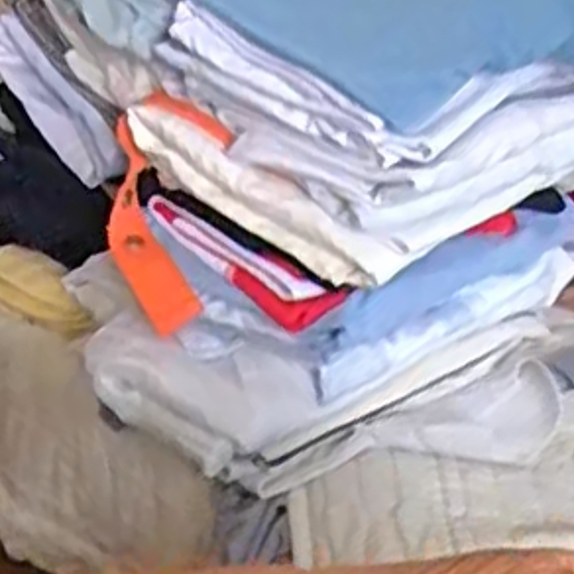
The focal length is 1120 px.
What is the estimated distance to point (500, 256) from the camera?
0.773 m

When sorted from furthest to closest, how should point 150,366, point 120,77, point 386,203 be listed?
point 120,77 > point 150,366 > point 386,203

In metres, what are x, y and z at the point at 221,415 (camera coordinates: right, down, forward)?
(-0.040, 0.077, 0.680)

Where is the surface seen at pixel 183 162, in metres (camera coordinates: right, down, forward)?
(-0.066, -0.080, 0.711)

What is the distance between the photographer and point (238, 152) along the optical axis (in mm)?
688

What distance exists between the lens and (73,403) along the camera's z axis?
0.860 m

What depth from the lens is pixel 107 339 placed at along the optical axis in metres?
0.706

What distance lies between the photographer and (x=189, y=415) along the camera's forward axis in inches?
26.93

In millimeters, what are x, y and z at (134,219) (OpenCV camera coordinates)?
(-100, -45, 734)

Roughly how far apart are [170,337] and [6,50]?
12.29 inches

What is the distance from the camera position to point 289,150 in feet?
2.166

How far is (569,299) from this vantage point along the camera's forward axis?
2.852 feet

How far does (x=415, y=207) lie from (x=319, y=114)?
2.97 inches

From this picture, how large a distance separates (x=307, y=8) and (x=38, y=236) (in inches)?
15.12

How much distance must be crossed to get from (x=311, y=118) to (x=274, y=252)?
0.321ft

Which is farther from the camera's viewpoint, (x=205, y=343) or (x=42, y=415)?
(x=42, y=415)

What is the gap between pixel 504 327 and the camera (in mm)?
808

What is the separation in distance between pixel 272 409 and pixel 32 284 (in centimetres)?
28.7

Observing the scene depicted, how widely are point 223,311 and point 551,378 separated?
24.3cm

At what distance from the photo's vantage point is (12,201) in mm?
950

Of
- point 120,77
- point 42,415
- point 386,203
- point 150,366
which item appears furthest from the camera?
point 42,415

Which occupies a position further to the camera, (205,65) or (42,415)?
(42,415)

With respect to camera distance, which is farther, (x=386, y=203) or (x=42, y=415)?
(x=42, y=415)
